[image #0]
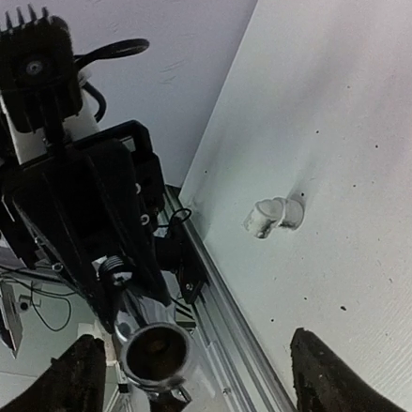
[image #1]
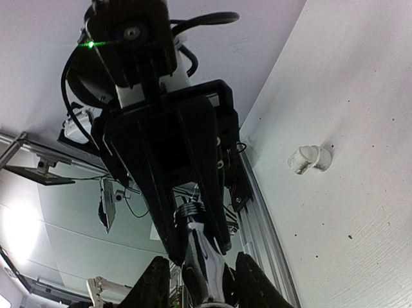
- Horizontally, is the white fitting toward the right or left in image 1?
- right
